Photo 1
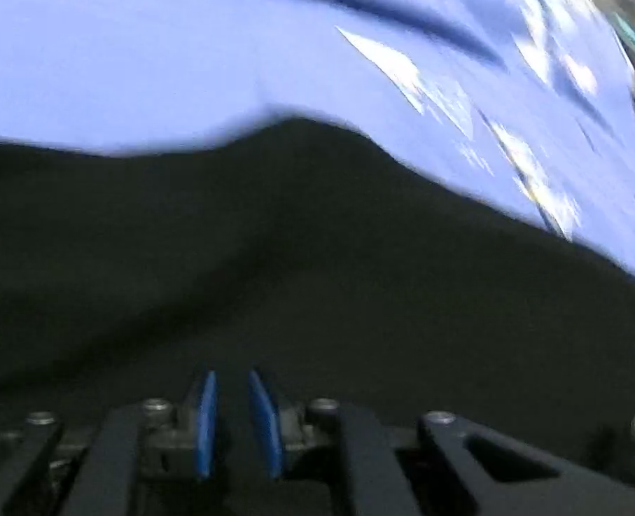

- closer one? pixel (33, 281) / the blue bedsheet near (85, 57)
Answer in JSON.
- {"value": "pixel (33, 281)"}
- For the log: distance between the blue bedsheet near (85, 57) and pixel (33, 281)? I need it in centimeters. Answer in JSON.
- {"value_cm": 18.8}
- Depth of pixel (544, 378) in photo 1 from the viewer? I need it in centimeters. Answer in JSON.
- {"value_cm": 29.0}
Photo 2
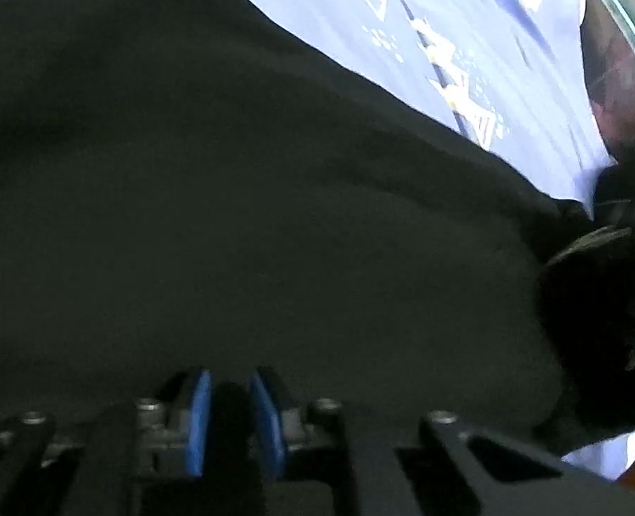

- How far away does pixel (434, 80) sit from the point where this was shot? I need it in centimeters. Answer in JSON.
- {"value_cm": 37.9}
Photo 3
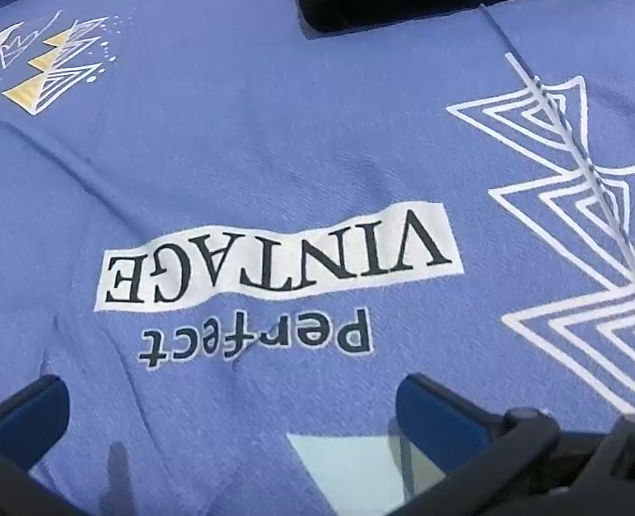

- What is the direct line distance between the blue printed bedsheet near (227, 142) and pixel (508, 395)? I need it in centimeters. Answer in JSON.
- {"value_cm": 18.0}
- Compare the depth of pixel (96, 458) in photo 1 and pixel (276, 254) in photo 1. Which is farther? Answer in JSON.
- {"value": "pixel (276, 254) in photo 1"}
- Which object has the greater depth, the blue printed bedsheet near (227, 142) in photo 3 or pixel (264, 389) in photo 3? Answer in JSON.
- {"value": "blue printed bedsheet near (227, 142) in photo 3"}
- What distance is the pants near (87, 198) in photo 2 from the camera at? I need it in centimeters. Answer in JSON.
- {"value_cm": 15.2}
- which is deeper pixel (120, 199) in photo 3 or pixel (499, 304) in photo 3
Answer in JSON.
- {"value": "pixel (120, 199) in photo 3"}
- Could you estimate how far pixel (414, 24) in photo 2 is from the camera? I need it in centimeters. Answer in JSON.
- {"value_cm": 40.8}
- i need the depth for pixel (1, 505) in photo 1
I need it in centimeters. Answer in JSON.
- {"value_cm": 5.6}
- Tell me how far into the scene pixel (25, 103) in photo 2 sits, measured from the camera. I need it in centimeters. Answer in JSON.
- {"value_cm": 14.9}
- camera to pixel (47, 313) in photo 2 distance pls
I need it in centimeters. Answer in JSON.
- {"value_cm": 13.2}
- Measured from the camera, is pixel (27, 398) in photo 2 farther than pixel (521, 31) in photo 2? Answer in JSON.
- {"value": false}
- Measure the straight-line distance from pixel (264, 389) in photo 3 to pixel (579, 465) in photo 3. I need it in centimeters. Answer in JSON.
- {"value_cm": 11.8}
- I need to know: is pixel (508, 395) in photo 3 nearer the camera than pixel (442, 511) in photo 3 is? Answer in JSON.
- {"value": false}
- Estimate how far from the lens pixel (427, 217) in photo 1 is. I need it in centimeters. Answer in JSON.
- {"value_cm": 31.4}
